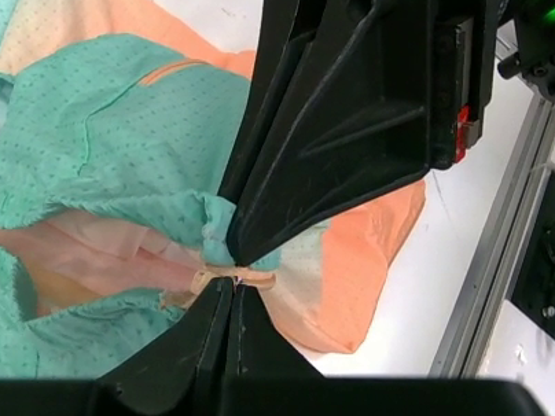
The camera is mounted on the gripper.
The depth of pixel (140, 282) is 375 mm.
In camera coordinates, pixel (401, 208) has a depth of 496 mm.
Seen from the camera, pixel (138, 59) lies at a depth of 336 mm.
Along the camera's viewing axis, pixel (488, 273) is 551 mm out.
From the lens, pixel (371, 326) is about 463 mm away.
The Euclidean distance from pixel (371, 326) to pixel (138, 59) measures 286 mm.
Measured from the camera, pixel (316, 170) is 171 mm away.
